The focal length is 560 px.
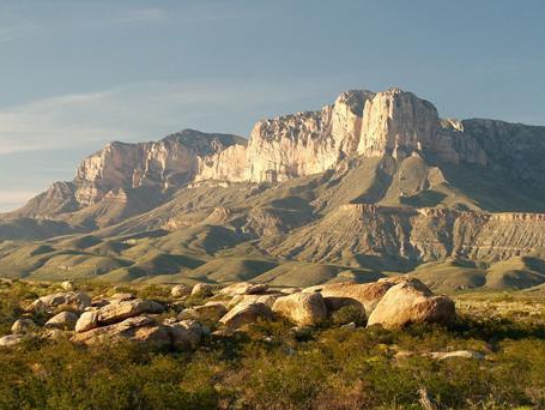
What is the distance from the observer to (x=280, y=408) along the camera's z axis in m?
16.3

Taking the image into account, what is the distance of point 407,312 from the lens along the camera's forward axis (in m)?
31.0

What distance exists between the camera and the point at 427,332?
2895cm

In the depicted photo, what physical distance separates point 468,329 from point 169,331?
1648cm

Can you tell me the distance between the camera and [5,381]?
17425mm

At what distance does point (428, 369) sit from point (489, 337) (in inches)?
443

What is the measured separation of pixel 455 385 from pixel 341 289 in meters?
21.0

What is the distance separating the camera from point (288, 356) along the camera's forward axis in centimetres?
2346

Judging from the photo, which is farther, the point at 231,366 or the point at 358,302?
the point at 358,302

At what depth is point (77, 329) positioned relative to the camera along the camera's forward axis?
29568 mm

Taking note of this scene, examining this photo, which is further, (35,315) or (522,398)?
(35,315)

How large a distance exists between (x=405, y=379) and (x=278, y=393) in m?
4.03

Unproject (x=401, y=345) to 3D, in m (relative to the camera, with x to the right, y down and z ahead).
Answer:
(6.12, 6.67, 26.31)

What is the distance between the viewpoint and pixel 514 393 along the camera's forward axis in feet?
56.7

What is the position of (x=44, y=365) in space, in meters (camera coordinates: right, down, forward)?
(-8.58, 6.05, 21.24)

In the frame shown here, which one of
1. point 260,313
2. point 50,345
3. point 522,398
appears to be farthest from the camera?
point 260,313

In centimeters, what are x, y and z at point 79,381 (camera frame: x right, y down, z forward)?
(-598, 549, 1745)

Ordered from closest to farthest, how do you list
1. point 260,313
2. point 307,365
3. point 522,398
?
point 522,398, point 307,365, point 260,313

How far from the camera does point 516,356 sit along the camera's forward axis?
23.2m

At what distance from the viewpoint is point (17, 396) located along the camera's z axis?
14.9 meters

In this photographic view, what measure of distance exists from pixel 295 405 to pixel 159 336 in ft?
36.4

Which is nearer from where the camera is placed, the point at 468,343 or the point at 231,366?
the point at 231,366

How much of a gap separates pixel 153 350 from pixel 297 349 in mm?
6506
